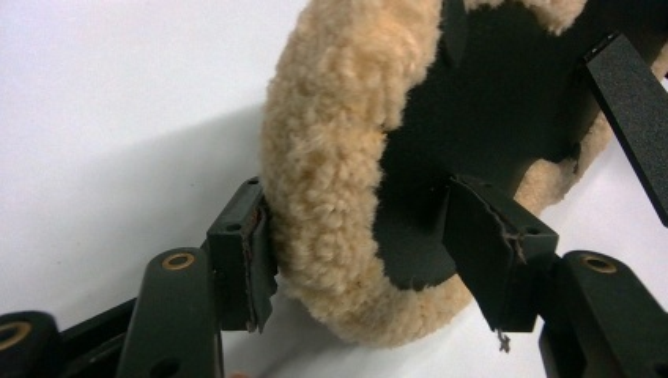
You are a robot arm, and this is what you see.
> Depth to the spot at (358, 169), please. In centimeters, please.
7.7 cm
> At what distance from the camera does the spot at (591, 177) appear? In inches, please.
9.6 in
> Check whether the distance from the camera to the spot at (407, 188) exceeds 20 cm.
no
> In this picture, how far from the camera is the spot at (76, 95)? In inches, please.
5.5 in
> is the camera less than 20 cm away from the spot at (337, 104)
yes
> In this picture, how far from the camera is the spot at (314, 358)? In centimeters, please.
11.8 cm
